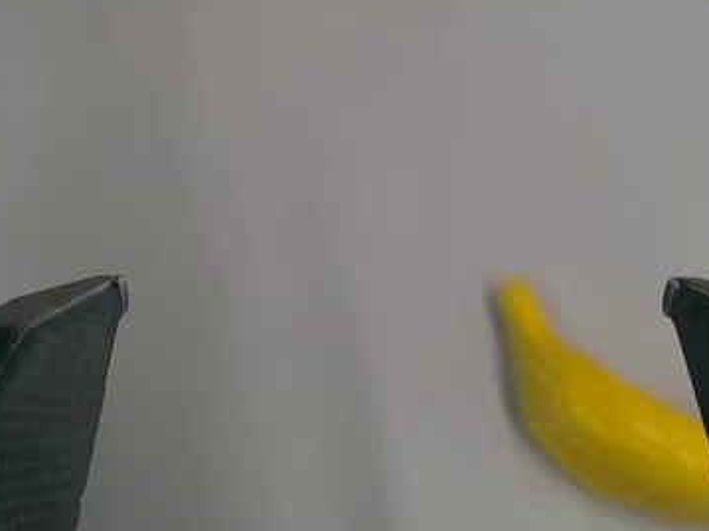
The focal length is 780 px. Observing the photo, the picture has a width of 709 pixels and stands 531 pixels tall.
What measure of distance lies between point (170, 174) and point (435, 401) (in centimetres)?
12.4

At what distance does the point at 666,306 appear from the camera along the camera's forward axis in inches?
4.16

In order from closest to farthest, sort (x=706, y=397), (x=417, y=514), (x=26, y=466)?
(x=26, y=466) < (x=706, y=397) < (x=417, y=514)

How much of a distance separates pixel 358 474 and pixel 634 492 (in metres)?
0.074

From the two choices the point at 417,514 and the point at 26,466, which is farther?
the point at 417,514

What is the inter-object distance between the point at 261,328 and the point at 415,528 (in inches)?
2.99

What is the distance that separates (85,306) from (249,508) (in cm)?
14.3

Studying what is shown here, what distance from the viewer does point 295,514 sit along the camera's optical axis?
21.8 cm

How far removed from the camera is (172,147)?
28.5 cm

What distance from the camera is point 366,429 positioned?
23.2 cm

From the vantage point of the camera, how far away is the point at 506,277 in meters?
0.258

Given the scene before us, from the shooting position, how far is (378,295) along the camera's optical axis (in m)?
0.255

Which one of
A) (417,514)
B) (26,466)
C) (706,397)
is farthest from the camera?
(417,514)

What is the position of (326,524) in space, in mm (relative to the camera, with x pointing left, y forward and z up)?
(8, 217, -71)

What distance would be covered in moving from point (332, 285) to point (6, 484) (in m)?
0.190

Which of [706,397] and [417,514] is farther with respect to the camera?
[417,514]

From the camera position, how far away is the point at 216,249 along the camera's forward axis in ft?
0.859

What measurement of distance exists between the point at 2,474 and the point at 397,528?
0.541ft

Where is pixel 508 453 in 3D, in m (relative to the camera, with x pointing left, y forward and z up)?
(-0.044, 0.228, -0.054)

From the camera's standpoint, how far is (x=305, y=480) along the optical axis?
22.3 cm

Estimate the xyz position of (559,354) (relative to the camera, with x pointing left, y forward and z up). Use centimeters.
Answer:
(-5.8, 22.2, -2.5)

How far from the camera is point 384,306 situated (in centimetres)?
25.3
